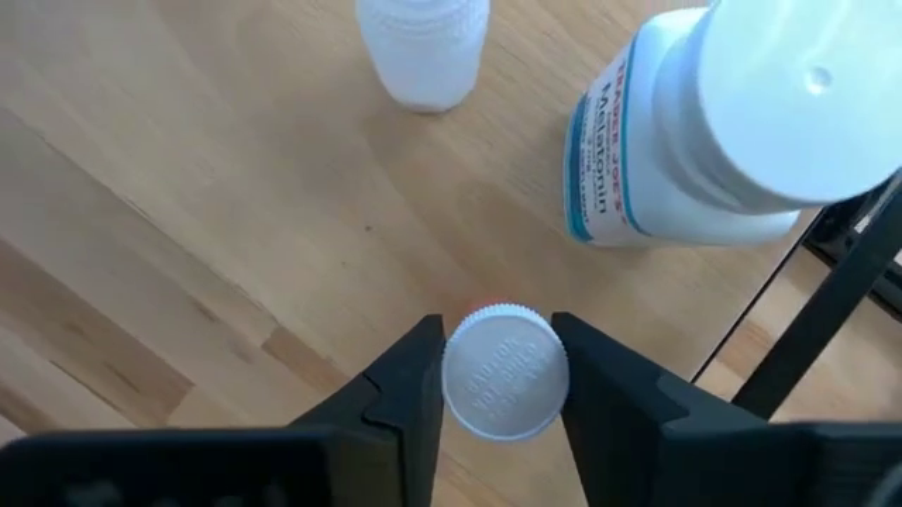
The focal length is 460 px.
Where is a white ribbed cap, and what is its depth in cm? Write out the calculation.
Pixel: (503, 373)
Edges: (505, 303), (505, 441)
Size in the image = 441 − 303 = 138 px
Physical size ≈ 2.8 cm
Depth = focal length × physical size ÷ size in the image = 460 × 2.8 ÷ 138 = 9.3 cm
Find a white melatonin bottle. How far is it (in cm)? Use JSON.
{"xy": [712, 134], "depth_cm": 6.9}
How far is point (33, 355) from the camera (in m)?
0.281
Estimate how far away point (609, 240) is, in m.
0.126
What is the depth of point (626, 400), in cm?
6.8
